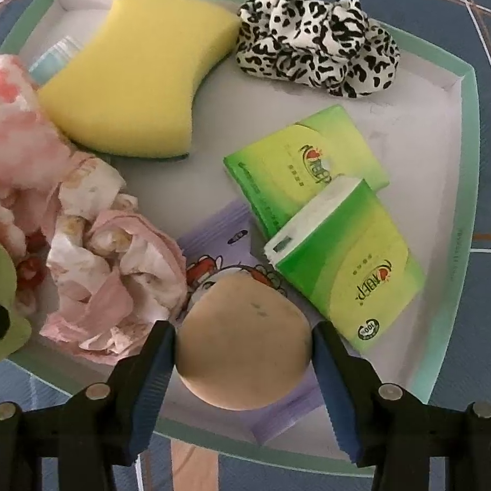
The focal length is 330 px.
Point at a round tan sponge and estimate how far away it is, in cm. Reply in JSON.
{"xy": [244, 346], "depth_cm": 10.7}
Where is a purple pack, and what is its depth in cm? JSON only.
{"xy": [223, 238], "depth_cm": 14.0}
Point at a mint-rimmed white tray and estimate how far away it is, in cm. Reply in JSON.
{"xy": [468, 185], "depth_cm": 13.9}
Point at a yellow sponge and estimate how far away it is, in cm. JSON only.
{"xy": [137, 88], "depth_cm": 12.6}
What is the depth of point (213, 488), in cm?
14.8
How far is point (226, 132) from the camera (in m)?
0.167
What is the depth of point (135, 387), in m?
0.080
